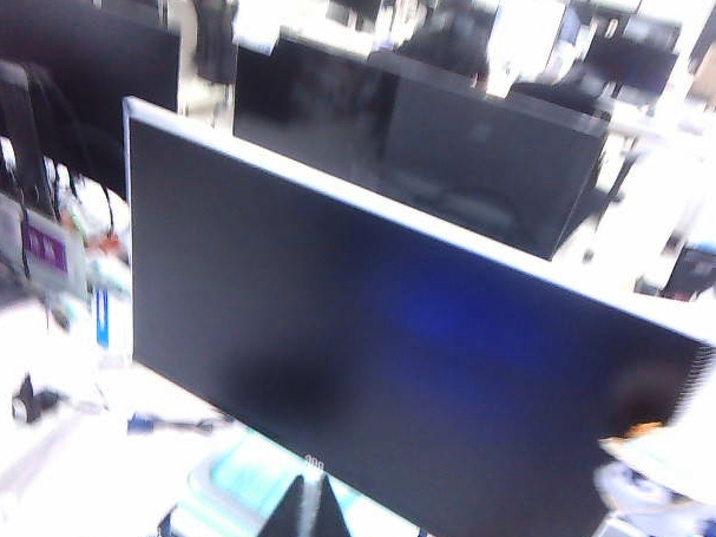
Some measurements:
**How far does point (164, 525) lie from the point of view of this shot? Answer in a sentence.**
The camera is separated from point (164, 525) by 64.1 centimeters.

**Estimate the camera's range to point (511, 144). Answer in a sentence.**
Point (511, 144) is at a depth of 73.6 centimeters.

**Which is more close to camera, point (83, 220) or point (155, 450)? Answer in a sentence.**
Checking point (83, 220) against point (155, 450), the one with less depth is point (155, 450).

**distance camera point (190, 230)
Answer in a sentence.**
The range from the camera to point (190, 230) is 53.3 centimeters.

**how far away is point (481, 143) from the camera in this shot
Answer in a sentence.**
The camera is separated from point (481, 143) by 74.7 centimeters.

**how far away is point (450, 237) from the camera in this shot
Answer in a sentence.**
Point (450, 237) has a depth from the camera of 40.8 centimeters.

